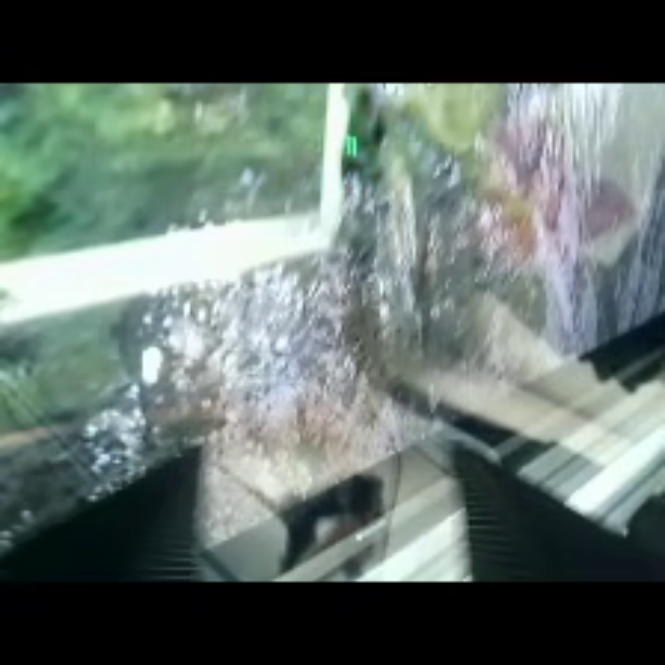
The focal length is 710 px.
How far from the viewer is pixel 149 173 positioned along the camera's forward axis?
0.660 feet

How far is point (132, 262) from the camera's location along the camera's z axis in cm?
20.9

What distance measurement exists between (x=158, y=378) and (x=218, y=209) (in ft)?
0.191

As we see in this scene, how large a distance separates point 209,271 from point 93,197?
4.9 centimetres

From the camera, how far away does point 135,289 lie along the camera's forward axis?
8.39 inches

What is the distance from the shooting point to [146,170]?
20.0 centimetres

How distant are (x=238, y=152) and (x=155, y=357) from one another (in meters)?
0.070

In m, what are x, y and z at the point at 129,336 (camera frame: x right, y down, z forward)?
(-0.055, -0.002, 0.219)

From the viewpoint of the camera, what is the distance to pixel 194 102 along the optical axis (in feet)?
0.663

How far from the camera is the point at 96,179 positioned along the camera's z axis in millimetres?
191

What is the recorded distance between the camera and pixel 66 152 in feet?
0.598

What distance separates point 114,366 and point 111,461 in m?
0.034

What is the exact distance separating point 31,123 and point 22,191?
0.017 meters

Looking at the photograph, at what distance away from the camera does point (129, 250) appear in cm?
20.6

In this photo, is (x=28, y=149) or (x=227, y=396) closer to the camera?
(x=28, y=149)

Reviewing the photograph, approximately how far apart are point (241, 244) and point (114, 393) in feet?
0.206

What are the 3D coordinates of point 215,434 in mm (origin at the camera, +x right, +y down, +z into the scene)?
(-35, 33, 262)

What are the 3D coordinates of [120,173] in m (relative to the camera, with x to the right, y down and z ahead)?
(-0.052, -0.047, 0.195)

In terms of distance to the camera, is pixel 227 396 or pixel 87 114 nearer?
pixel 87 114

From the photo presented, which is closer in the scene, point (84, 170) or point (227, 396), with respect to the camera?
point (84, 170)

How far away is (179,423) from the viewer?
0.811ft
